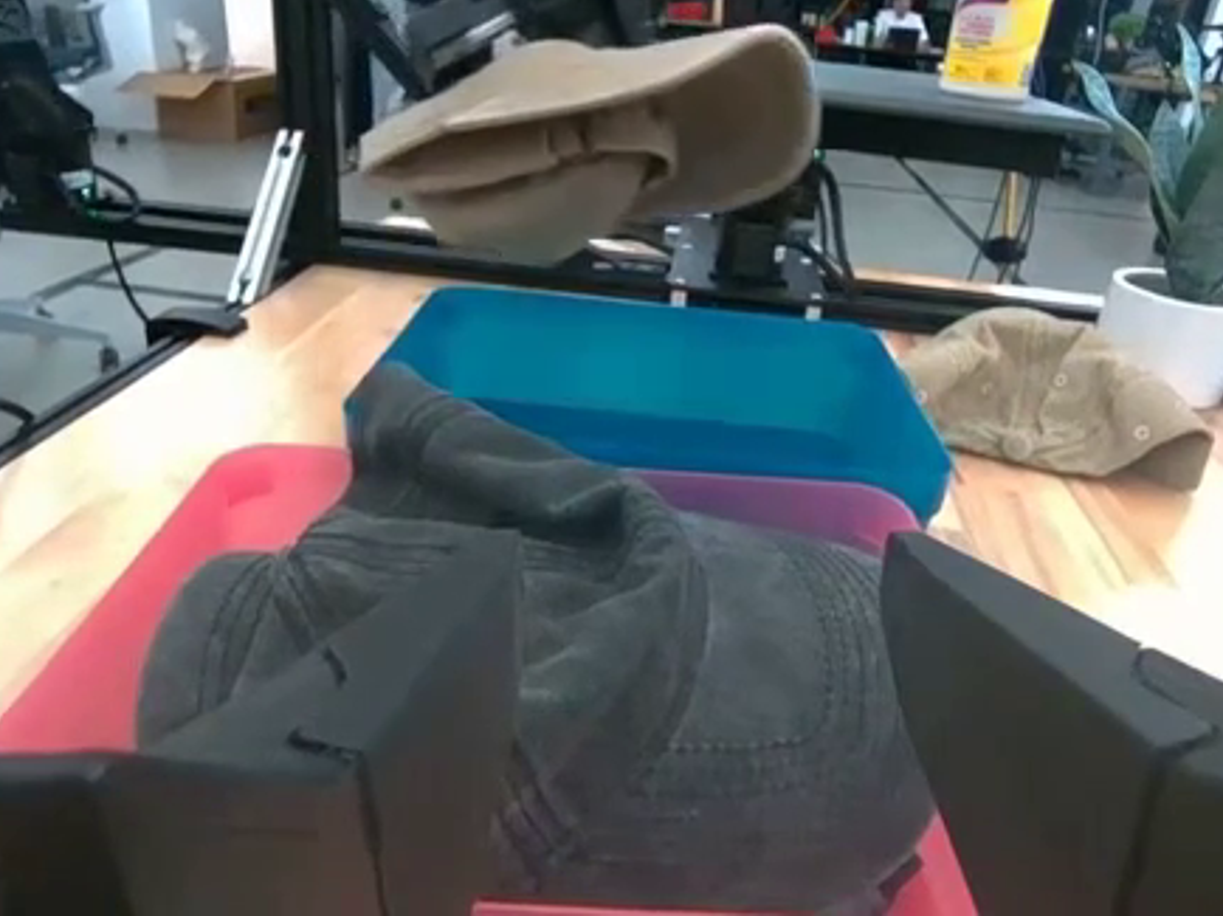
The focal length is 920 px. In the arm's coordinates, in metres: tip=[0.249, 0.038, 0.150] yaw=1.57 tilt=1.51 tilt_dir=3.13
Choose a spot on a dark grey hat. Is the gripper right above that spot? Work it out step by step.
Dark grey hat: pixel (711, 790)
Spot straight below the gripper: below the image
Error right in the image ≈ 0.021 m
Error up in the image ≈ 0.075 m
Image right, in the arm's axes = (cos(yaw), sin(yaw)) = (cos(1.57), sin(1.57)) = (0.001, 1.000)
Image up, in the arm's axes = (-sin(yaw), cos(yaw)) = (-1.000, 0.001)
Move = error right × image right + error up × image up = 0.021 × (0.001, 1.000) + 0.075 × (-1.000, 0.001) = (-0.075, 0.021) m
New position = tip + move = (0.249, 0.038) + (-0.075, 0.021) = (0.174, 0.059) m
Distance to move = √((-0.075)² + 0.021²) = 0.078 m
Lined up (within 0.02 m)? 0.078 ≥ 0.02, so no
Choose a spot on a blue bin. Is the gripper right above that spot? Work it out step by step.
Blue bin: pixel (725, 393)
Spot straight below the gripper: below the image
Error right in the image ≈ 0.060 m
Error up in the image ≈ 0.402 m
Image right, in the arm's axes = (cos(yaw), sin(yaw)) = (cos(1.57), sin(1.57)) = (0.001, 1.000)
Image up, in the arm's axes = (-sin(yaw), cos(yaw)) = (-1.000, 0.001)
Move = error right × image right + error up × image up = 0.060 × (0.001, 1.000) + 0.402 × (-1.000, 0.001) = (-0.402, 0.060) m
New position = tip + move = (0.249, 0.038) + (-0.402, 0.060) = (-0.153, 0.098) m
Distance to move = √((-0.402)² + 0.060²) = 0.406 m
Lined up (within 0.02 m)? 0.406 ≥ 0.02, so no
